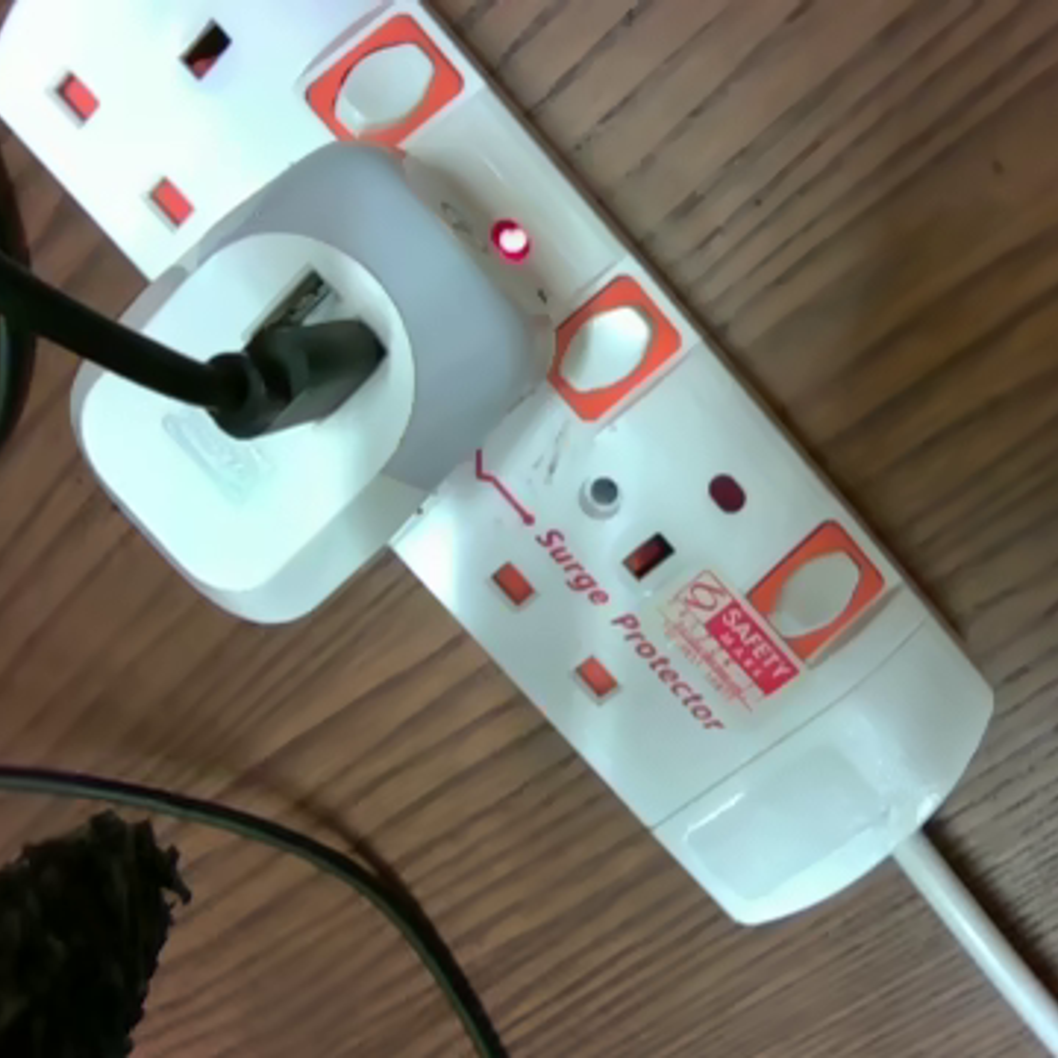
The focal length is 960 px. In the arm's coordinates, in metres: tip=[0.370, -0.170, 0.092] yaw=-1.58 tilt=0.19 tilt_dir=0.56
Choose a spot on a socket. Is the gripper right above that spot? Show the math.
Socket: at (671, 559)
Going straight down, the gripper lands at: (676, 617)
Error right in the picture: about -0.001 m
Error up in the picture: about 0.010 m
Picture right, in the arm's axes = (cos(yaw), sin(yaw)) = (cos(-1.58), sin(-1.58)) = (-0.009, -1.000)
Picture up, in the arm's axes = (-sin(yaw), cos(yaw)) = (1.000, -0.009)
Move = error right * picture right + error up * picture up = -0.001 * (-0.009, -1.000) + 0.010 * (1.000, -0.009) = (0.010, 0.001) m
Goal = tip + move = (0.370, -0.170) + (0.010, 0.001) = (0.380, -0.169) m
Length of the move = sqrt(0.010^2 + 0.001^2) = 0.010 m
Lined up (within 0.02 m)? 0.010 < 0.02, so yes
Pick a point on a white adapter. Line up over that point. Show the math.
White adapter: at (257, 512)
Going straight down, the gripper lands at: (676, 617)
Error right in the picture: about -0.059 m
Error up in the picture: about 0.023 m
Picture right, in the arm's axes = (cos(yaw), sin(yaw)) = (cos(-1.58), sin(-1.58)) = (-0.009, -1.000)
Picture up, in the arm's axes = (-sin(yaw), cos(yaw)) = (1.000, -0.009)
Move = error right * picture right + error up * picture up = -0.059 * (-0.009, -1.000) + 0.023 * (1.000, -0.009) = (0.024, 0.059) m
Goal = tip + move = (0.370, -0.170) + (0.024, 0.059) = (0.394, -0.111) m
Length of the move = sqrt(0.024^2 + 0.059^2) = 0.064 m
Lined up before the move (within 0.02 m)? 0.064 >= 0.02, so no
